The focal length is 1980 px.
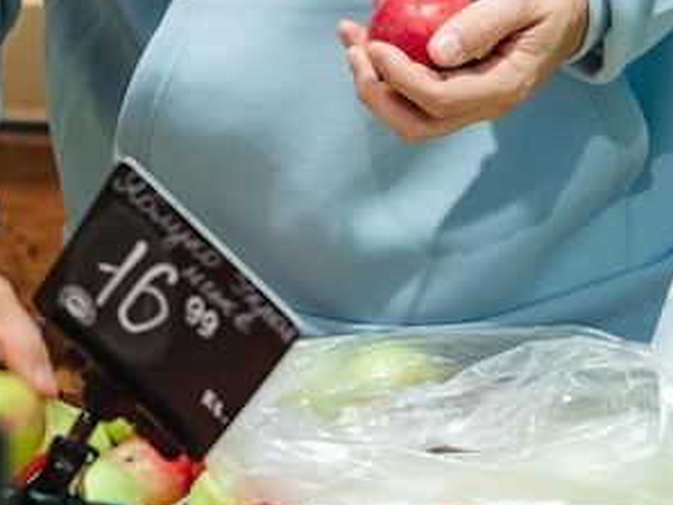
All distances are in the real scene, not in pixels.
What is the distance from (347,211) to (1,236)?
8.13 ft

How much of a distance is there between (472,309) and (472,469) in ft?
1.10

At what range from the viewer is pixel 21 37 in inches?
166

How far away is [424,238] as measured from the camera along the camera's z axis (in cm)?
172

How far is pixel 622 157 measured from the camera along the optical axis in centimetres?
175

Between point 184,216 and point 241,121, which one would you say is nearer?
point 184,216

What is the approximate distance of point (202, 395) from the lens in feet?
3.99

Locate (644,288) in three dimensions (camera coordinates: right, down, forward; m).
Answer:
(0.28, 0.03, 1.81)

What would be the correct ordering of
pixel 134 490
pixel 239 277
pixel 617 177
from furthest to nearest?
1. pixel 617 177
2. pixel 134 490
3. pixel 239 277

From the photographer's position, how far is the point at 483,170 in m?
1.72

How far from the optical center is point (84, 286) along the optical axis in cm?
122

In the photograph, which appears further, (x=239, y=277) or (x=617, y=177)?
(x=617, y=177)

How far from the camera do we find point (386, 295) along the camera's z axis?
175cm

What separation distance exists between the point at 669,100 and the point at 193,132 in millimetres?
442

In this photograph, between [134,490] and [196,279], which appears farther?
[134,490]

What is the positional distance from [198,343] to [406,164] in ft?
1.80

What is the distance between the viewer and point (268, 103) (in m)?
1.68

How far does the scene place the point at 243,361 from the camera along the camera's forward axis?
1.20 meters

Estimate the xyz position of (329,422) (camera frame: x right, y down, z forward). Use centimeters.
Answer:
(-1, 13, 151)

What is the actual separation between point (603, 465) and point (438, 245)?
350mm

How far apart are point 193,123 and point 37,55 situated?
2.59 m

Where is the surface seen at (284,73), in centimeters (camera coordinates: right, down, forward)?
(-4, -15, 168)

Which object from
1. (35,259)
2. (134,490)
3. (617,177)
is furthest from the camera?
(35,259)
